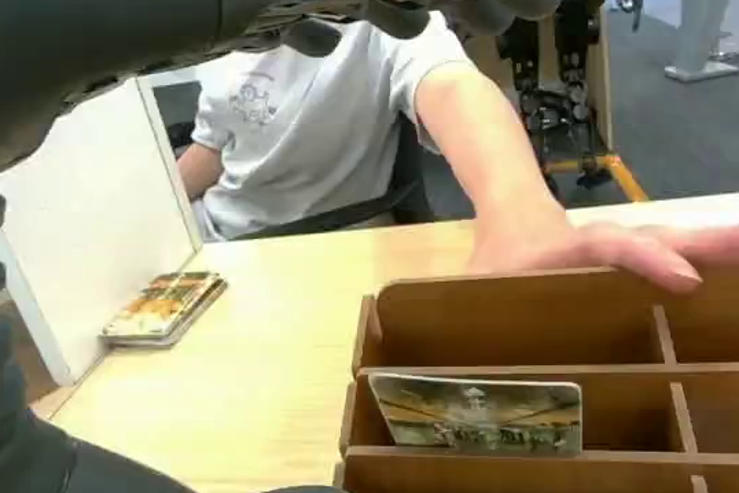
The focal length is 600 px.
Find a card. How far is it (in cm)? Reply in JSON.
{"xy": [477, 412], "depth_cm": 15.1}
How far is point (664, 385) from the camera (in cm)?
17.0
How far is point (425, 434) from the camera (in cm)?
16.4
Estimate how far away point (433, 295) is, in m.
0.203
